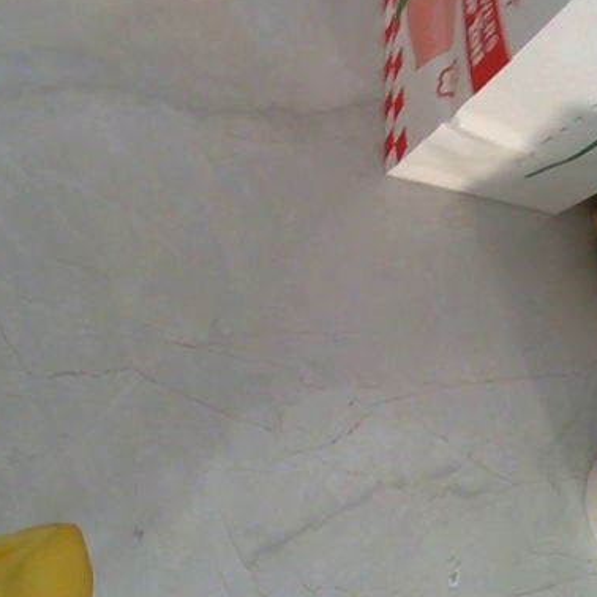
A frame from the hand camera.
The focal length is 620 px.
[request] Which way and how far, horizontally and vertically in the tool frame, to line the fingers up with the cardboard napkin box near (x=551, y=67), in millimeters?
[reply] right 74, up 57
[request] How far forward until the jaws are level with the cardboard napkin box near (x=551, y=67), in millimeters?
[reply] 177
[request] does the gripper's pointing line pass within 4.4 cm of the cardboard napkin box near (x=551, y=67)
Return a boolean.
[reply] false
